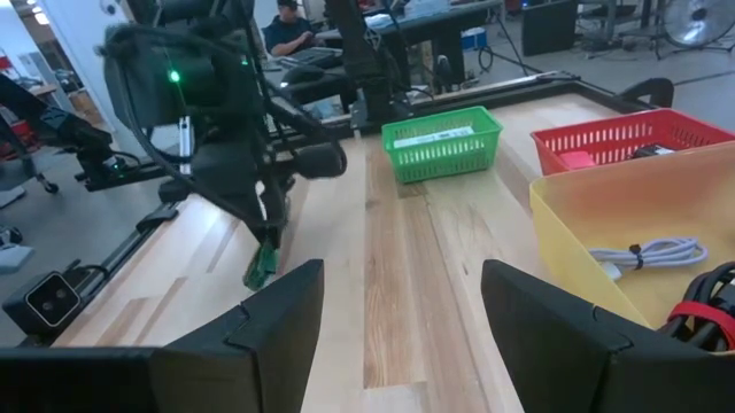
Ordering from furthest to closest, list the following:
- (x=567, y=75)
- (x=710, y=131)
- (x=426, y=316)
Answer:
(x=567, y=75)
(x=710, y=131)
(x=426, y=316)

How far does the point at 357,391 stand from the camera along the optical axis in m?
0.254

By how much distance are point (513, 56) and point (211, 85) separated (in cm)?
487.2

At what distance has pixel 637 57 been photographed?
139.93 inches

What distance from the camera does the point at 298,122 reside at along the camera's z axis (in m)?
0.740

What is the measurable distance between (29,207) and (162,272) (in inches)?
154.46

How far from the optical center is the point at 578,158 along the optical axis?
398 mm

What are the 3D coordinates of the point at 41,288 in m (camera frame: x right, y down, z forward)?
(-0.331, 0.080, 0.374)

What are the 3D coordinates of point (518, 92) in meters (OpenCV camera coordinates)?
(0.288, -0.225, 0.714)

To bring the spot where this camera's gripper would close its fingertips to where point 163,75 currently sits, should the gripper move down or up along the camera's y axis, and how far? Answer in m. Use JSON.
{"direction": "up", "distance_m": 0.118}

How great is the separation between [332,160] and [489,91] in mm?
526

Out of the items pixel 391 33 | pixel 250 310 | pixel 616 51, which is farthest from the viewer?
pixel 616 51

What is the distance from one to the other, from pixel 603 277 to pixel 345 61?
0.568 m

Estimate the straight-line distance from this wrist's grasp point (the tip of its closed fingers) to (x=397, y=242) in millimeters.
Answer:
289

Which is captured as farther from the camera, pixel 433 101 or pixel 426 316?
pixel 433 101

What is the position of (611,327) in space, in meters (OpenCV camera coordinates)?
(0.043, 0.021, 0.065)

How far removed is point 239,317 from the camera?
0.227 ft

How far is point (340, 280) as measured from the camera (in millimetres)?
363

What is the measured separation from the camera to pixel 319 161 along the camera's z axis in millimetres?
360

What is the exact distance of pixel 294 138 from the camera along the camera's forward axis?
75.9 cm

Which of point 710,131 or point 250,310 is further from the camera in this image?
point 710,131

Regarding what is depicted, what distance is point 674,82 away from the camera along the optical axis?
2.907 meters

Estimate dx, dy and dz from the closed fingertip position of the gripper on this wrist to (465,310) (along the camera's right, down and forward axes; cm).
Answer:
(6.7, 6.2, 18.8)

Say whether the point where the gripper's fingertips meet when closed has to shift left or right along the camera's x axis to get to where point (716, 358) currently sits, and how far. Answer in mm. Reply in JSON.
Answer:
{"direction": "right", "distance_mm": 29}

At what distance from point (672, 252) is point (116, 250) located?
2.057ft

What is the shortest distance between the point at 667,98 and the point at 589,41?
4.581m

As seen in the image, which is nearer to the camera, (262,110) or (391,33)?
(262,110)
